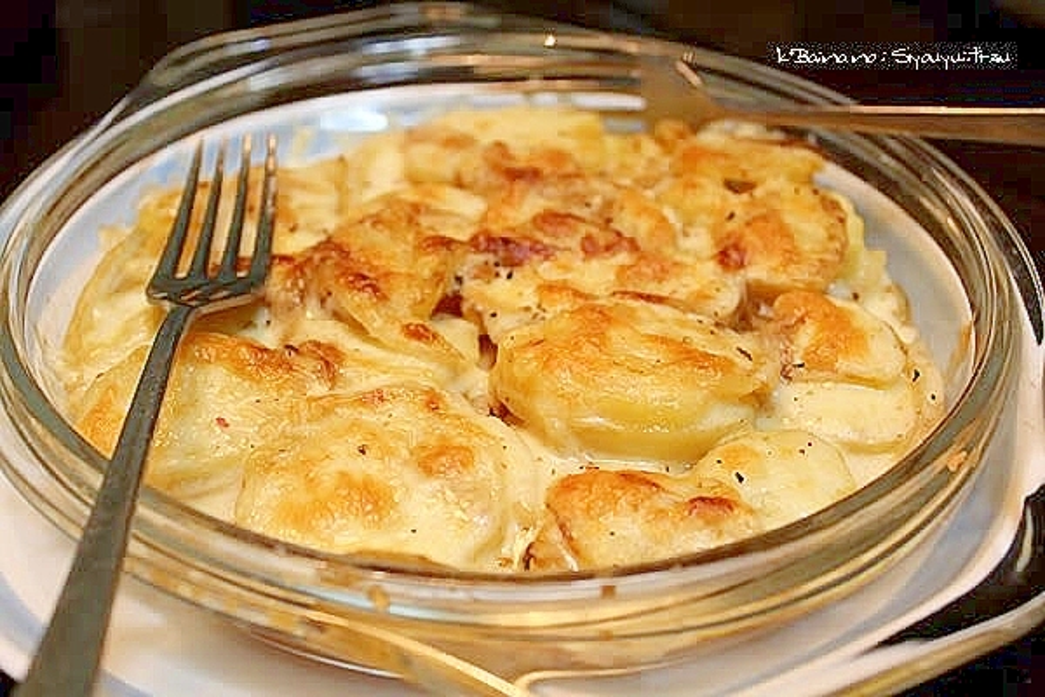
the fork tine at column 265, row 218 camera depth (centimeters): 44.8
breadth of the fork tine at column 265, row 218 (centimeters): 0.3
